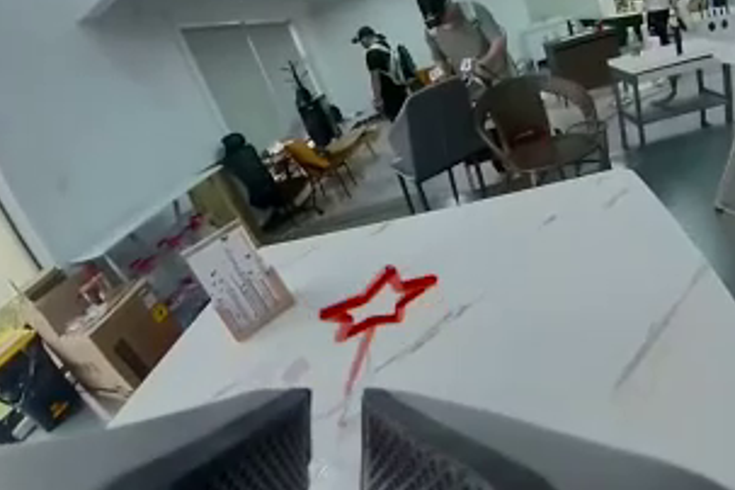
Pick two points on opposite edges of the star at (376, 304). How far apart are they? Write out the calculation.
Real size ≈ 12.3 cm
Edges: (337, 330), (419, 277)
Apparent size = √((419 - 337)² + (330 - 277)²) = 98 px
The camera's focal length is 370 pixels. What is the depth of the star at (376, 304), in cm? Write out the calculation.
Depth = focal length · real size / apparent size = 370 · 12.3 / 98 = 46.4 cm
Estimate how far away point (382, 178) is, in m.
4.075
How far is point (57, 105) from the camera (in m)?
2.233
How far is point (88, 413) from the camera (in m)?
1.796
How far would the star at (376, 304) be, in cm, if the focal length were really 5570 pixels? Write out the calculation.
Depth = focal length · real size / apparent size = 5570 · 12.3 / 98 = 699.1 cm
